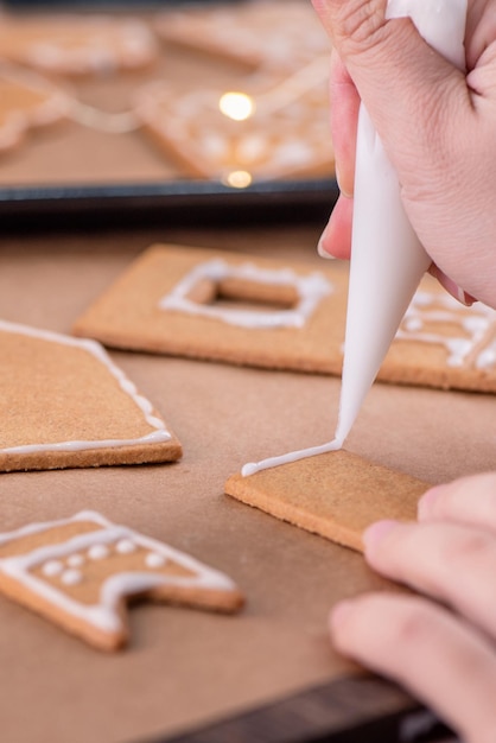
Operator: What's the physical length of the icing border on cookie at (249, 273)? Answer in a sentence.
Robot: The length of the icing border on cookie at (249, 273) is about 0.065 m.
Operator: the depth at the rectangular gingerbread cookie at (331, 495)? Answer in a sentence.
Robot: The rectangular gingerbread cookie at (331, 495) appears at a camera distance of 0.523 m.
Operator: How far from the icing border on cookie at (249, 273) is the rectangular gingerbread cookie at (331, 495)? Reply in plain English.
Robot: Straight-line distance, the rectangular gingerbread cookie at (331, 495) to the icing border on cookie at (249, 273): 0.187 m.
